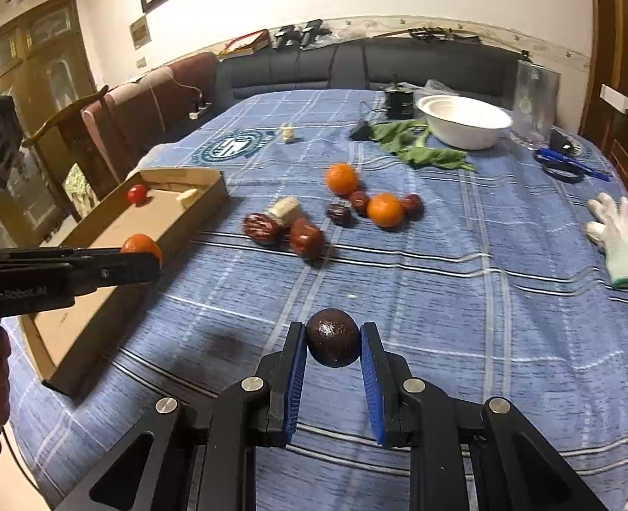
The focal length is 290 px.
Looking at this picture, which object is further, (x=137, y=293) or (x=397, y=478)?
(x=137, y=293)

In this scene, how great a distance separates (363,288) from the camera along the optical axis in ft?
0.709

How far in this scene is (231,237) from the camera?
0.927 feet

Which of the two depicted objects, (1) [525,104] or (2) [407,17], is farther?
(2) [407,17]

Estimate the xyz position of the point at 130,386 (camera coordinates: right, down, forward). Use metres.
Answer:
(-0.149, 0.103, 0.176)

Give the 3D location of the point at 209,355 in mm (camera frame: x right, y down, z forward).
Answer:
(-78, 73, 193)

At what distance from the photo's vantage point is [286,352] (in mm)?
94

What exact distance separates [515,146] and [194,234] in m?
0.482

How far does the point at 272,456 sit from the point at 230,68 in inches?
70.74

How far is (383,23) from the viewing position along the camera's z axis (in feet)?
3.448

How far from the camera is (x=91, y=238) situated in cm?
32.6

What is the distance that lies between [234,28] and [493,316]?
2027mm

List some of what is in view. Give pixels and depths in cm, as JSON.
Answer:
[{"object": "dark round fruit", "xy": [333, 344], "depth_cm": 11.0}]

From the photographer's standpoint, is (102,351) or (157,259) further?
(102,351)

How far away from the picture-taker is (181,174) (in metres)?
0.345

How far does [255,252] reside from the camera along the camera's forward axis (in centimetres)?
26.3

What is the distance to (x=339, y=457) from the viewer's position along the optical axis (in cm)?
13.2

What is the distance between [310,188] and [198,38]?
2070 mm
